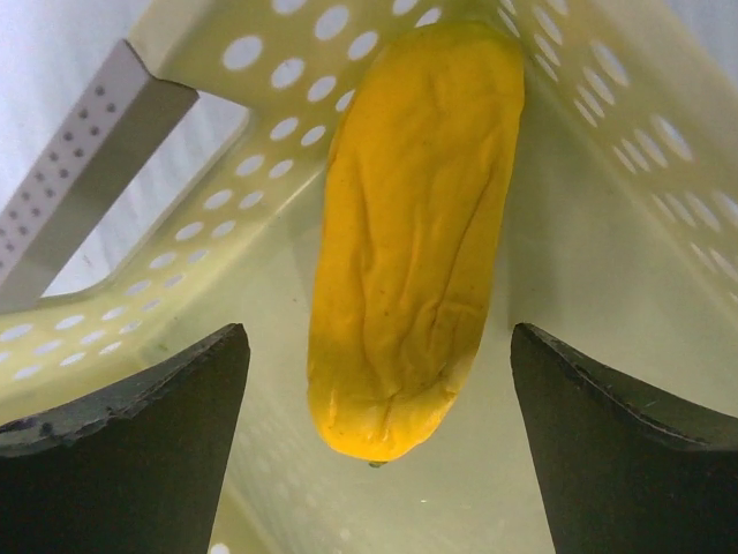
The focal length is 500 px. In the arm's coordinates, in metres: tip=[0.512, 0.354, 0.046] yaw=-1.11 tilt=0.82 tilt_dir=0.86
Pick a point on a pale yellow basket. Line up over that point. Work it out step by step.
Pale yellow basket: at (680, 260)
Going straight down, the gripper lands at: (379, 336)
Gap right in the picture: about 0.081 m
Gap up in the picture: about 0.024 m
Picture right, in the arm's axes = (cos(yaw), sin(yaw)) = (cos(-1.11), sin(-1.11)) = (0.445, -0.896)
Picture up, in the arm's axes = (-sin(yaw), cos(yaw)) = (0.896, 0.445)
Move = gap right * picture right + gap up * picture up = 0.081 * (0.445, -0.896) + 0.024 * (0.896, 0.445) = (0.058, -0.062) m
New position = tip + move = (0.512, 0.354) + (0.058, -0.062) = (0.570, 0.292) m
Distance to move = sqrt(0.058^2 + (-0.062)^2) = 0.085 m
Lined up before the move (within 0.02 m)? 0.085 >= 0.02, so no
